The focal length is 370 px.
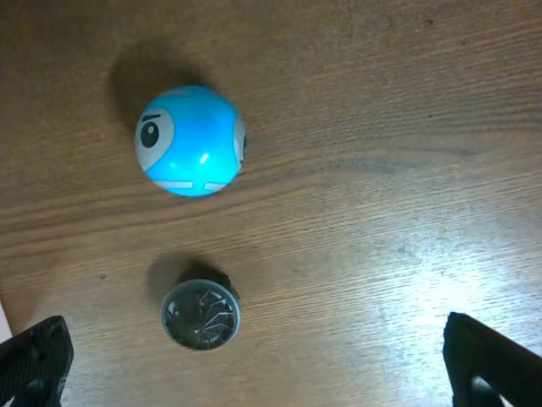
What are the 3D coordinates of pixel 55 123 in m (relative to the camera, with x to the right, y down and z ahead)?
(-0.138, -0.051, 0.225)

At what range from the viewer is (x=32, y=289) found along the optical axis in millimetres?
252

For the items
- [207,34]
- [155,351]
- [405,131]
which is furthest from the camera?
[155,351]

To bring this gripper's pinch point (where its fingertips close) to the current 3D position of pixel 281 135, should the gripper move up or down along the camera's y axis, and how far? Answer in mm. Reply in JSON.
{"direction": "up", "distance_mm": 78}

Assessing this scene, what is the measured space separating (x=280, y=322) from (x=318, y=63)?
0.587ft

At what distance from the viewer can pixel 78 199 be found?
0.238 m

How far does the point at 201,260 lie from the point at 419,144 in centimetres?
16.4

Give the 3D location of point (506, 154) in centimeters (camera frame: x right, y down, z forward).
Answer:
(15.3, -3.2, 24.7)

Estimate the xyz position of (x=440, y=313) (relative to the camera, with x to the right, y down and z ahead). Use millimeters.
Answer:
(123, 80, 273)

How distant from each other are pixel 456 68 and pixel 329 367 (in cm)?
22.4

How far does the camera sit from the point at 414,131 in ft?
0.787

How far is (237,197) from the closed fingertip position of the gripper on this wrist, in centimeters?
15.5

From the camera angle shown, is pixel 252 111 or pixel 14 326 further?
pixel 14 326

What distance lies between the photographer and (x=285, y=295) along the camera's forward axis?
0.863 feet

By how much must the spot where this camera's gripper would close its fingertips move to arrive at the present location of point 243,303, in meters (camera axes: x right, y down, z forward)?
(-0.014, 0.037, 0.168)

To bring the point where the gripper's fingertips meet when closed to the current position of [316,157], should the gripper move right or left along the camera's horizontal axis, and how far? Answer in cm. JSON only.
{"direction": "right", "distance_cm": 3.6}

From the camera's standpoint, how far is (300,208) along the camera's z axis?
248 mm

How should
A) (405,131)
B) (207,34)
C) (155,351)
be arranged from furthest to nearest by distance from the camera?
1. (155,351)
2. (405,131)
3. (207,34)

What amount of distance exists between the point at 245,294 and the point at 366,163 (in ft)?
0.402

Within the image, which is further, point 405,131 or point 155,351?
point 155,351

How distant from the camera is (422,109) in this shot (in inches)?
9.31

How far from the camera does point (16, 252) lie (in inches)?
9.63

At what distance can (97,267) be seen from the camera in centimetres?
25.0

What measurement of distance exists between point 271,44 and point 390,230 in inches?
5.66

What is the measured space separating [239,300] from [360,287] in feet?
0.283

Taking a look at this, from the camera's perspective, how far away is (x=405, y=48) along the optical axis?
0.227m
